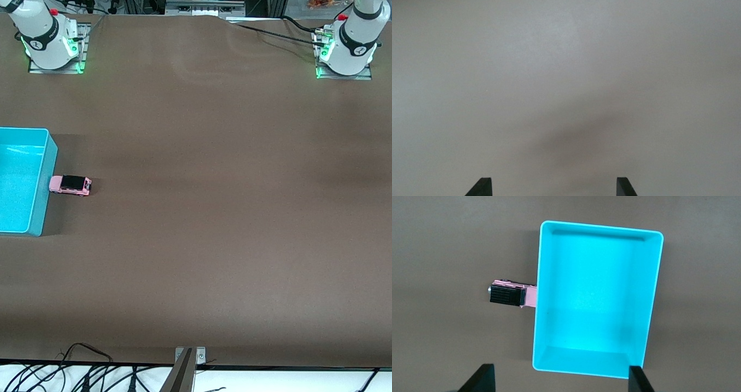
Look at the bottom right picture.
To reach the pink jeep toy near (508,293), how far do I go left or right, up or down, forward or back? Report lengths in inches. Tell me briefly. 5.7 inches to the left, 0.1 inches up and 14.2 inches forward.
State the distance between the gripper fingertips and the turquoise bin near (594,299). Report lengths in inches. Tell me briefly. Looks like 16.0 inches.
